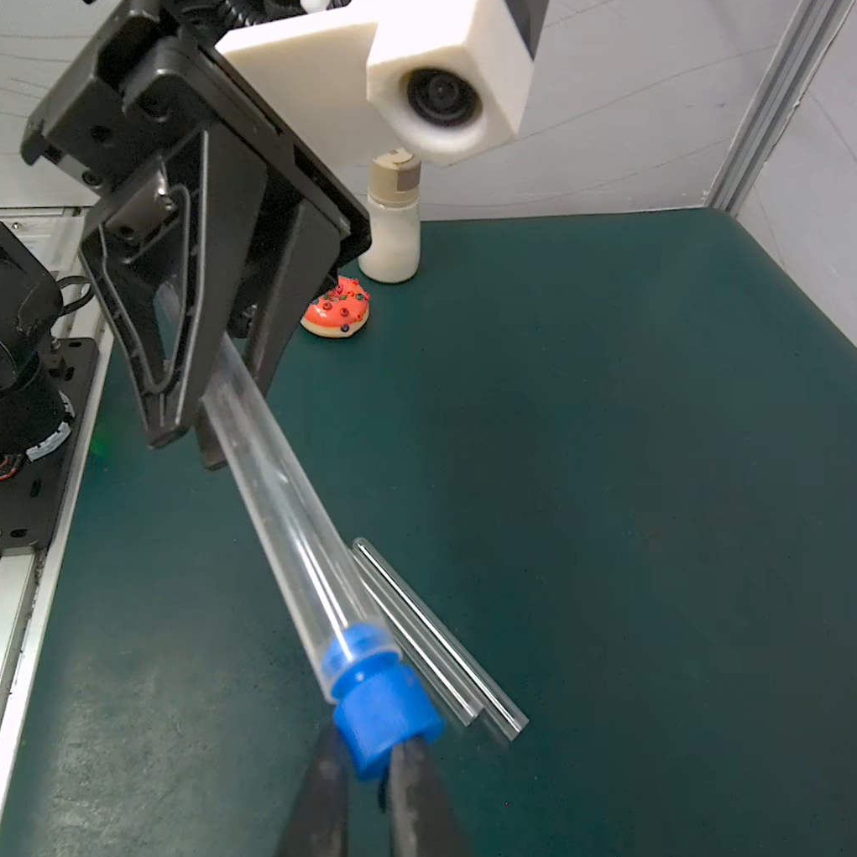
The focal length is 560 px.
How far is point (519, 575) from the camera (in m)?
0.400
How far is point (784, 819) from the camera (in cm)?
31.5
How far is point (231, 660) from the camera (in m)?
0.352
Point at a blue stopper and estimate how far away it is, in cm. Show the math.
Position in the image: (375, 713)
Opposite edges: (334, 719), (416, 672)
Span in pixels = sqrt((416 - 334)**2 + (719 - 672)**2) = 95 px
True span ~ 1.5 cm
Depth = focal length * true span / span in pixels = 560 * 1.5 / 95 = 8.8 cm
